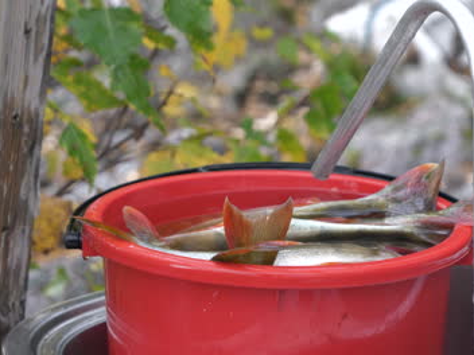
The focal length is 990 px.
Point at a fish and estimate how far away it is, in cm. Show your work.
Location: (326, 230)
Endpoints: (138, 235), (471, 222)
Apparent size = sqrt((471 - 138)^2 + (235 - 222)^2) = 333 px
True size ≈ 24.0 cm
Distance from the camera = focal length * true size / apparent size = 990 * 24.0 / 333 = 71.4 cm
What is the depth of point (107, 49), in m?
0.857
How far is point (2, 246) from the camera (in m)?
0.812
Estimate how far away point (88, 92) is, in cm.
100.5
